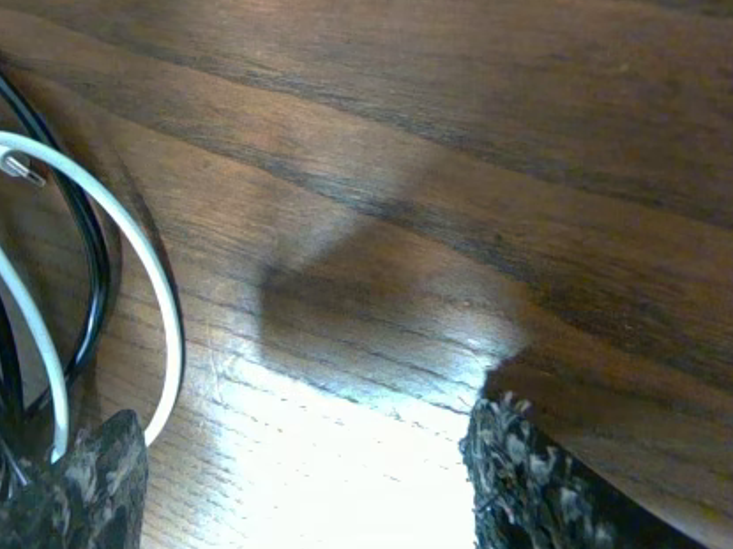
Input: What depth does the camera see pixel <401, 526> at?
Output: 11.0 cm
Input: what is distance of pixel <387, 431> to the camera
Output: 10.6 cm
Input: Estimate depth: pixel <518, 378>.
Output: 9.5 cm
